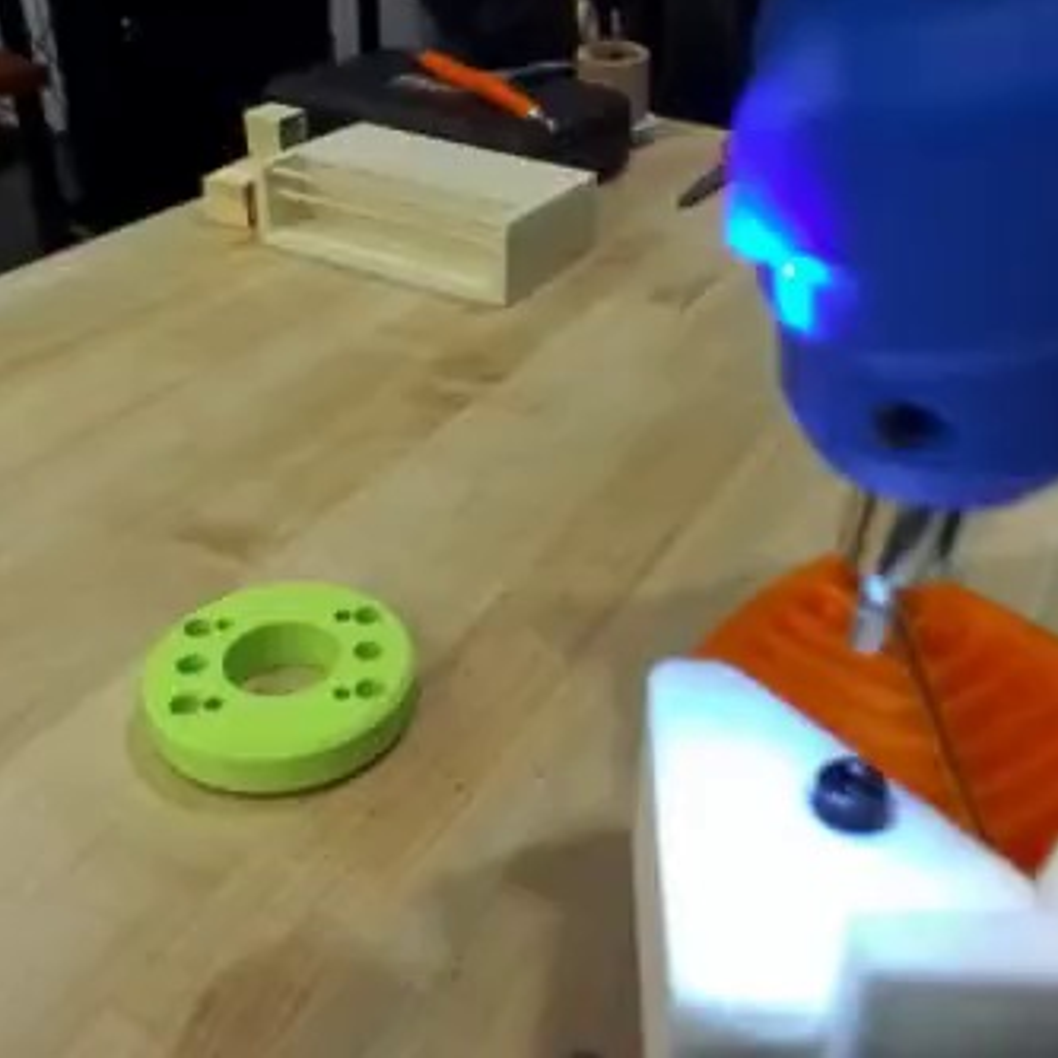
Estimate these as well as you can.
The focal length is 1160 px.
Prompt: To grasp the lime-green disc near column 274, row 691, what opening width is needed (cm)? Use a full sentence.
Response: The lime-green disc near column 274, row 691 is roughly 8.7 cm across.

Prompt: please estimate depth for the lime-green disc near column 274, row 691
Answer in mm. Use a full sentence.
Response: The distance between the lens and the lime-green disc near column 274, row 691 is 397 mm.

